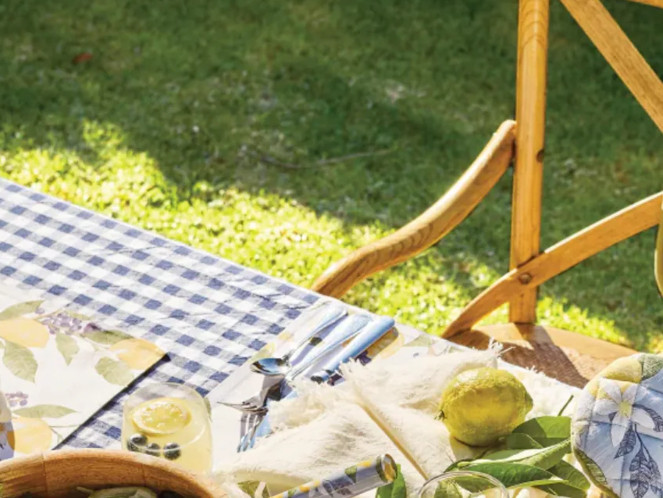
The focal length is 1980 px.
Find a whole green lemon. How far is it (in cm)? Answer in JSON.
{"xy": [483, 406], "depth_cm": 183.5}
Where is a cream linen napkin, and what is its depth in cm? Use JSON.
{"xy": [380, 424], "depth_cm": 187.4}
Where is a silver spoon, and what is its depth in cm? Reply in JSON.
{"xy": [296, 351], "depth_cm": 209.2}
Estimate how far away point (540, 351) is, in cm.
256.7
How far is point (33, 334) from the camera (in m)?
2.177
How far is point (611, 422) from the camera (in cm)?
154.7
